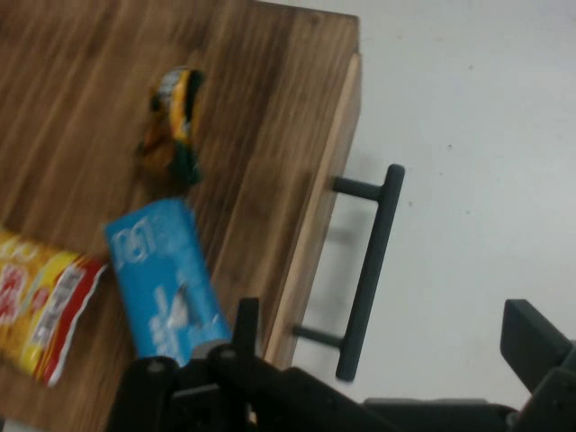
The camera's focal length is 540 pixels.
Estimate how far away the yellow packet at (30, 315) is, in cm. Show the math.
Actual size: about 7.9 cm
Edge pixels: (14, 365), (53, 248)
Size in the image = sqrt((53 - 14)^2 + (365 - 248)^2) = 123 px
Distance from the camera = focal length * actual size / size in the image = 540 * 7.9 / 123 = 34.7 cm
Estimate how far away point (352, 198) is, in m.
0.527
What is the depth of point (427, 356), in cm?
48.0
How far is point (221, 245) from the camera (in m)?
0.385
